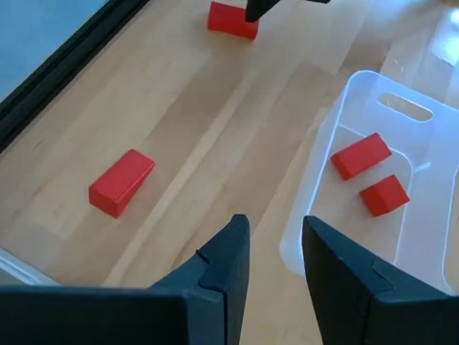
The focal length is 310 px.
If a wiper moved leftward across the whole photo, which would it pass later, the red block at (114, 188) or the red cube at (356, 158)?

The red block

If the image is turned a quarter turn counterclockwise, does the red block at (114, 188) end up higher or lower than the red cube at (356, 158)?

Lower

